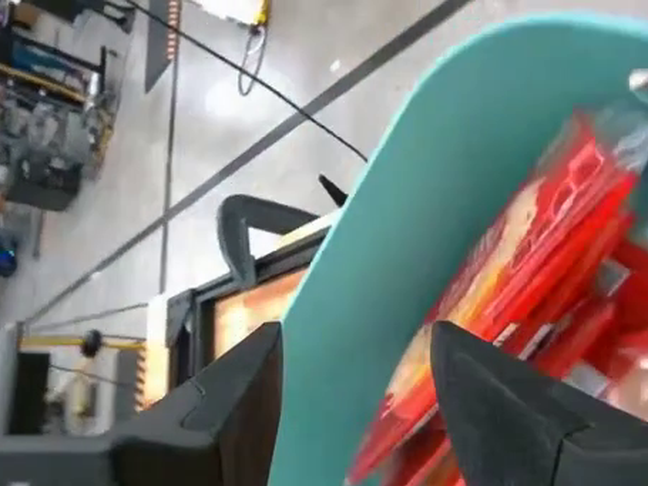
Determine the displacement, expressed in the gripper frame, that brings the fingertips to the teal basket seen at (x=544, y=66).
7.4 centimetres right, 6.3 centimetres up, 9.1 centimetres forward

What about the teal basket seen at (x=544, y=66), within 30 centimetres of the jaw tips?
Yes

